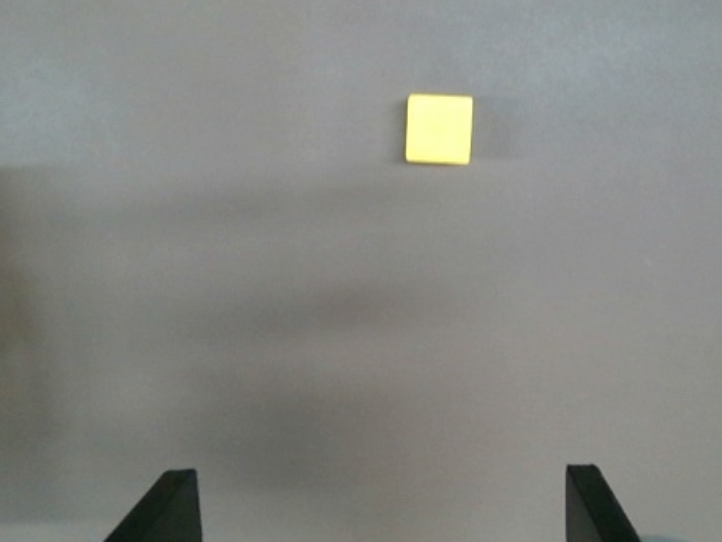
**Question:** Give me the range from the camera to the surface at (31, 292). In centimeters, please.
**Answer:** Its depth is about 60 cm.

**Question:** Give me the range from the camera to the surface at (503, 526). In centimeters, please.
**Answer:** Its depth is about 59 cm.

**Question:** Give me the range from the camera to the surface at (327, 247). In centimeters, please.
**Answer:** Its depth is about 55 cm.

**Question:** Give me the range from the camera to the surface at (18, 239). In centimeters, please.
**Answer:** Its depth is about 59 cm.

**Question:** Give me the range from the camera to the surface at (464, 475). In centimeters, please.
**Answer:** Its depth is about 58 cm.

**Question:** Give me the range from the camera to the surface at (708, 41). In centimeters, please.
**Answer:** Its depth is about 46 cm.

